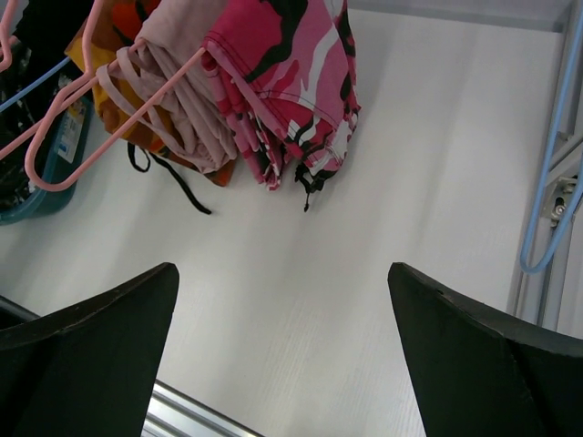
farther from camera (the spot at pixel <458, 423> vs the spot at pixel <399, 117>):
the spot at pixel <399, 117>
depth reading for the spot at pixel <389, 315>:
48.1 cm
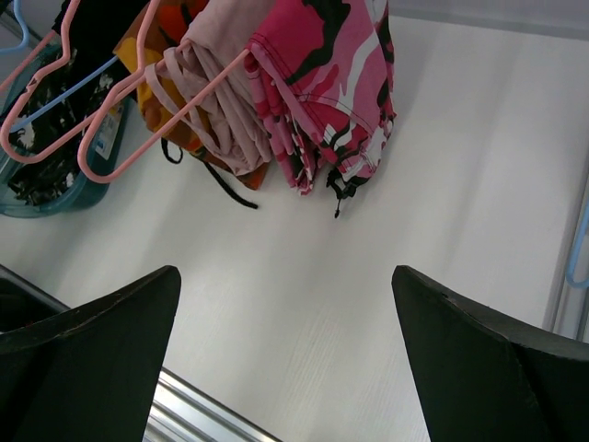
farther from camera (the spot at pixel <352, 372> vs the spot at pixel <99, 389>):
the spot at pixel <352, 372>
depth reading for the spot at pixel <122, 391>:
9.9 cm
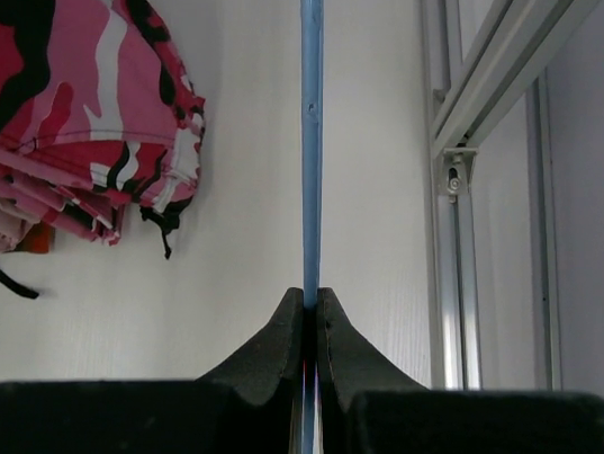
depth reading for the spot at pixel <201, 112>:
52.5 cm
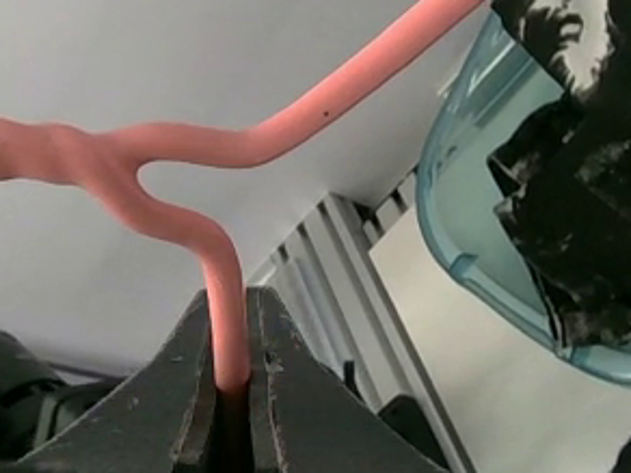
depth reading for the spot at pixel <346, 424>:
8.7 cm
